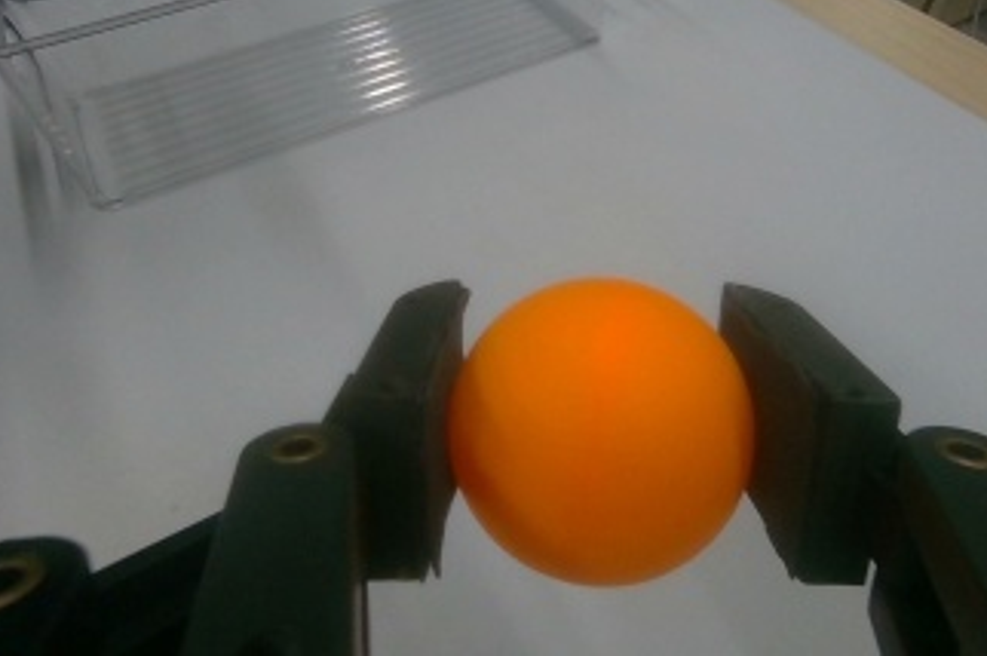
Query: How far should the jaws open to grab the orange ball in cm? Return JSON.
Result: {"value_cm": 3.6}
